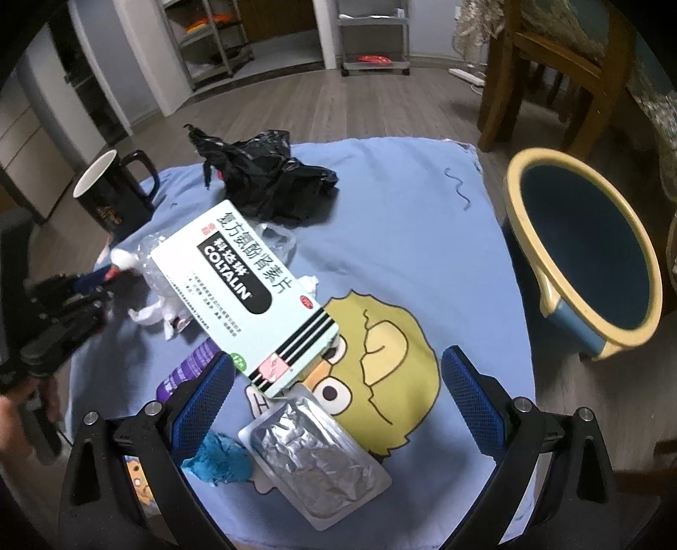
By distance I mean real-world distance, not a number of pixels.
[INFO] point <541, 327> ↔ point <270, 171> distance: 25.8 centimetres
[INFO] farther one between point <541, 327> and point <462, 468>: point <541, 327>
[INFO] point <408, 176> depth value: 25.0 centimetres
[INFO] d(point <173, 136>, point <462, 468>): 153.4 centimetres
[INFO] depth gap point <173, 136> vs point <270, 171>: 80.2 centimetres
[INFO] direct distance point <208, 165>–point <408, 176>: 20.0 centimetres
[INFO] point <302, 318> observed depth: 17.2 centimetres
